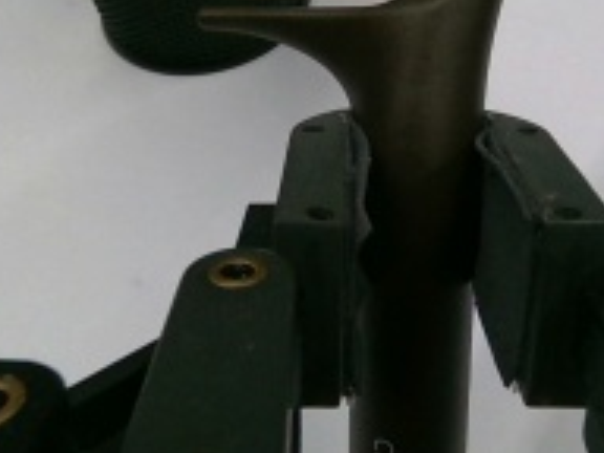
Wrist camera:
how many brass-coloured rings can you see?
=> there are two brass-coloured rings.
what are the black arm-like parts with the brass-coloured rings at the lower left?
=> they're part of the gripper's linkage.
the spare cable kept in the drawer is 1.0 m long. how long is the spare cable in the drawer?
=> the spare cable is 1.0 m long.
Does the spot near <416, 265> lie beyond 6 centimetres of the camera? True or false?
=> True.
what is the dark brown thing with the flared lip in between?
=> it's between the two jaws of the gripper.
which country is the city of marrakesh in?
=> marrakesh is in morocco.
